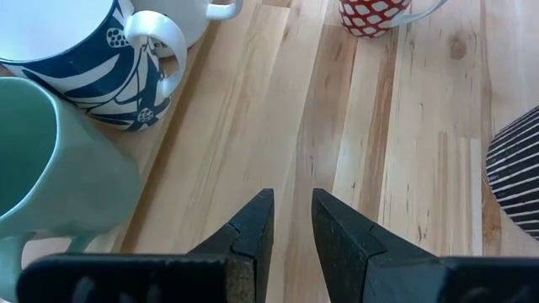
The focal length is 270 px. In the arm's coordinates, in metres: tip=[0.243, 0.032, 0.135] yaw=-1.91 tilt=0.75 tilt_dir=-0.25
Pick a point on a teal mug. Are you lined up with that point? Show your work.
Teal mug: pixel (50, 168)
Spot straight below the gripper: (297, 239)
Error right in the picture: about -0.117 m
Error up in the picture: about 0.018 m
Picture right, in the arm's axes = (cos(yaw), sin(yaw)) = (cos(-1.91), sin(-1.91)) = (-0.333, -0.943)
Picture up, in the arm's axes = (-sin(yaw), cos(yaw)) = (0.943, -0.333)
Move = error right * picture right + error up * picture up = -0.117 * (-0.333, -0.943) + 0.018 * (0.943, -0.333) = (0.056, 0.104) m
New position = tip + move = (0.243, 0.032) + (0.056, 0.104) = (0.299, 0.136) m
Distance to move = sqrt(0.056^2 + 0.104^2) = 0.118 m
Lined up (within 0.02 m)? 0.118 >= 0.02, so no
